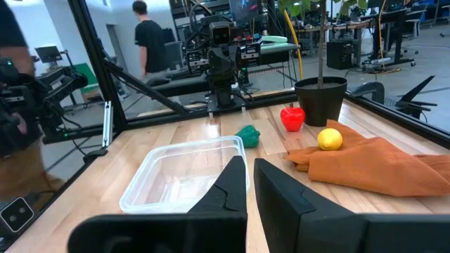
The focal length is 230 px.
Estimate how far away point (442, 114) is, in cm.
207.2
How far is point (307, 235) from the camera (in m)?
0.053
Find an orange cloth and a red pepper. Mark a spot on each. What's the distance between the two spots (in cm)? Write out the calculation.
Orange cloth: at (369, 166), depth: about 33.0 cm
Red pepper: at (292, 113), depth: about 52.8 cm
Difference across the image: about 10.5 cm
Depth difference = 52.8 - 33.0 = 19.8 cm
Straight-line distance = sqrt(difference across the image^2 + depth difference^2) = sqrt(10.5^2 + 19.8^2) = 22.4 cm
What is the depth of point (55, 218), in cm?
39.3
